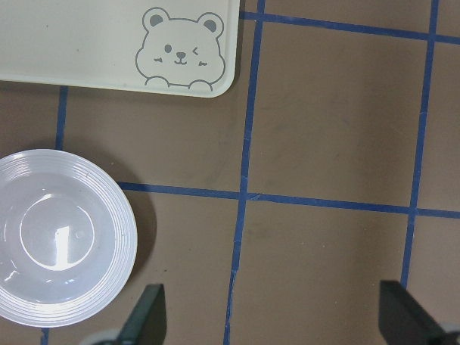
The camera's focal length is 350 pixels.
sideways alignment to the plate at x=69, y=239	24cm left
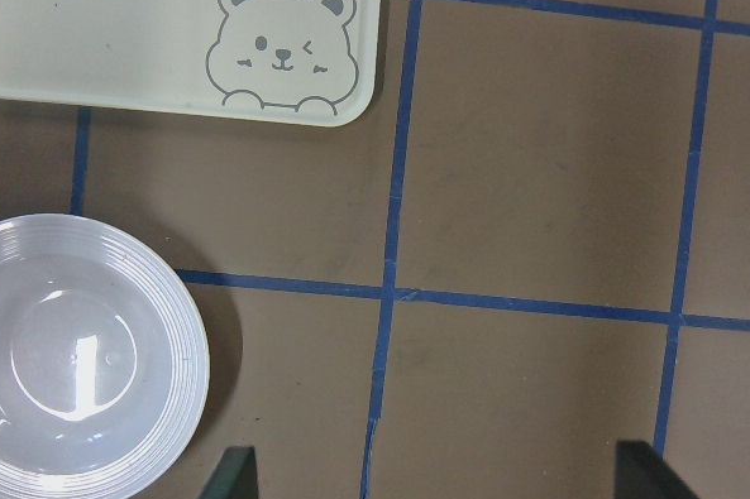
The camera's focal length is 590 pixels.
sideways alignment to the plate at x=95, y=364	24cm left
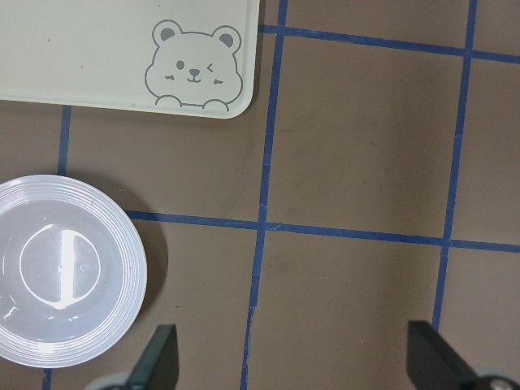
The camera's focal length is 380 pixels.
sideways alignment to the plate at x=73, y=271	24cm left
